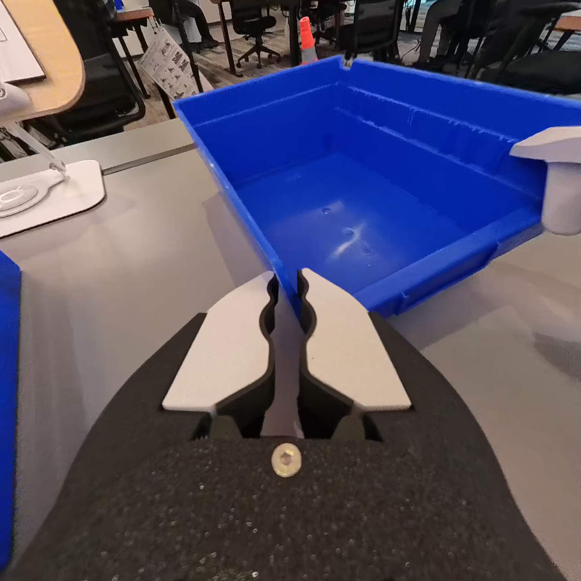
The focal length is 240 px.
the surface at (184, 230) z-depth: 28.8 cm
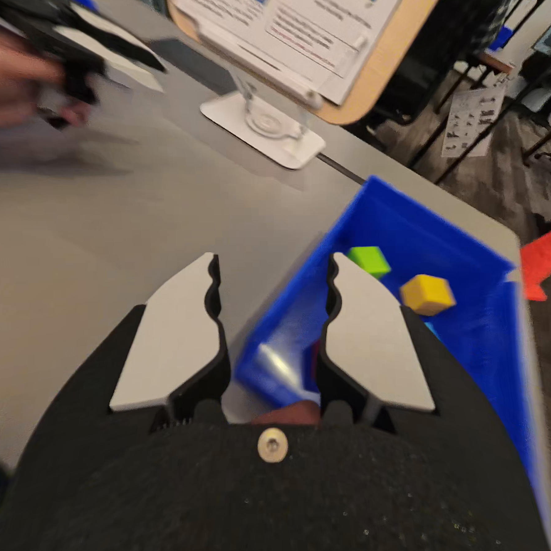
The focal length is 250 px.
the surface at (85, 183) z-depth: 32.0 cm
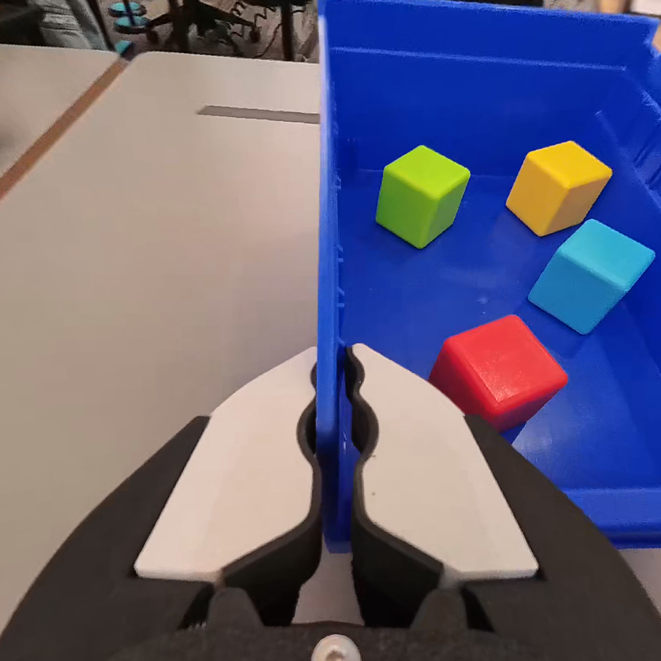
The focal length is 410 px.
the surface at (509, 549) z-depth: 6.1 cm
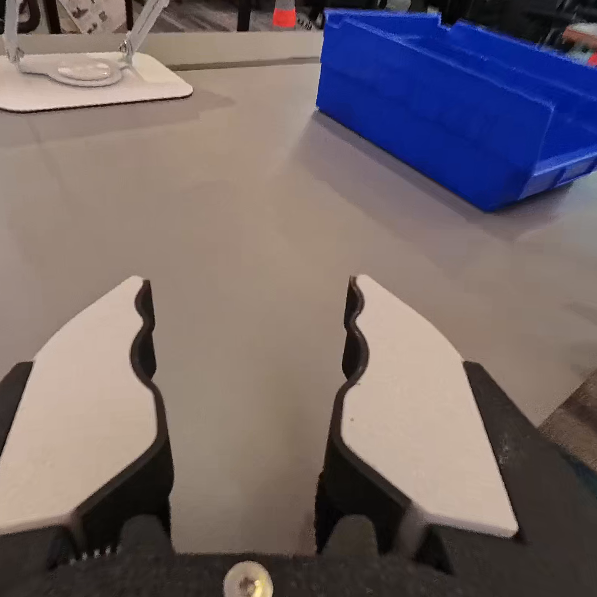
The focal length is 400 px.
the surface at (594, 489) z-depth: 32.5 cm
